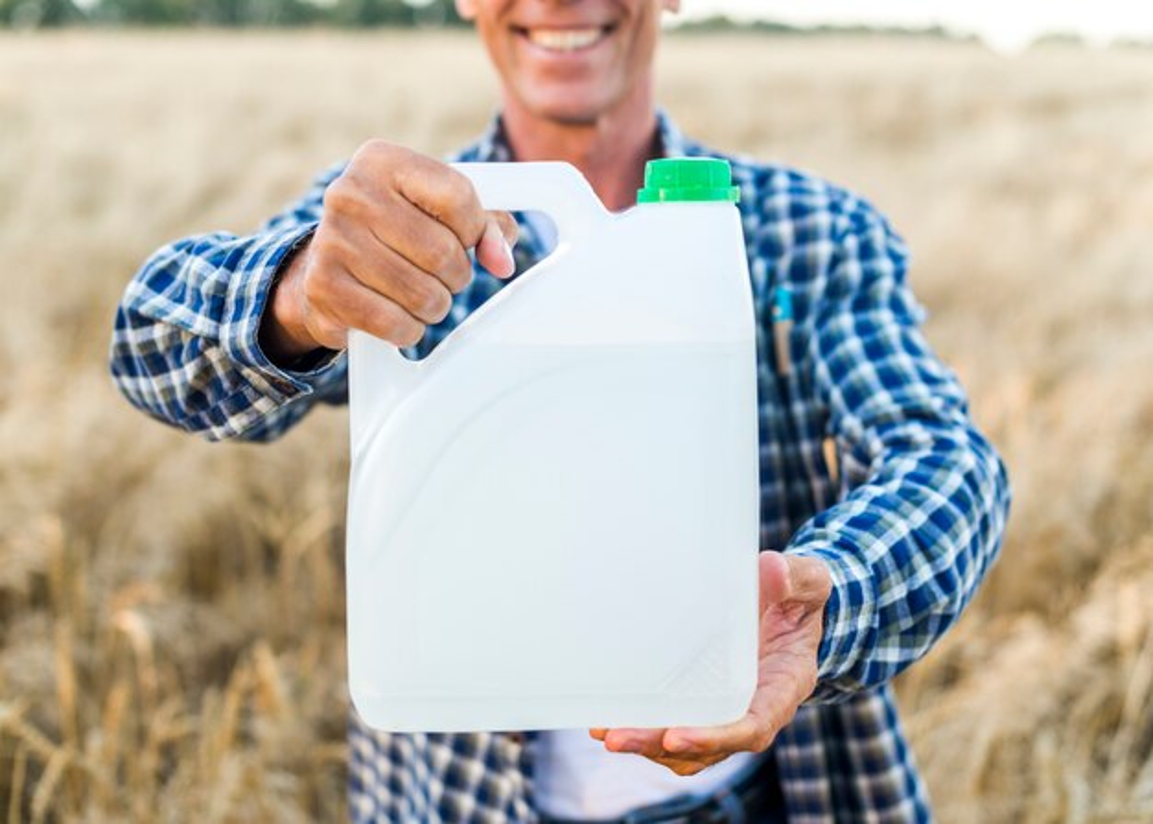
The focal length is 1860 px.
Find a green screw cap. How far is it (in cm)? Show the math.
Location: (687, 181)
Edge pixels: (645, 181), (732, 179)
Apparent span = sqrt((732 - 645)^2 + (181 - 179)^2) = 87 px
Physical span ≈ 4.5 cm
Depth = focal length * physical span / apparent span = 1860 * 4.5 / 87 = 96.2 cm
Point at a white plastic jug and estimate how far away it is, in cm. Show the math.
Location: (568, 480)
Edge pixels: (490, 729), (662, 164)
Apparent span = sqrt((662 - 490)^2 + (729 - 164)^2) = 591 px
Physical span ≈ 30.7 cm
Depth = focal length * physical span / apparent span = 1860 * 30.7 / 591 = 96.6 cm
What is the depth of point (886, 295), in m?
1.31
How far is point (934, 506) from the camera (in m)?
1.14
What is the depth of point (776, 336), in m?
1.33
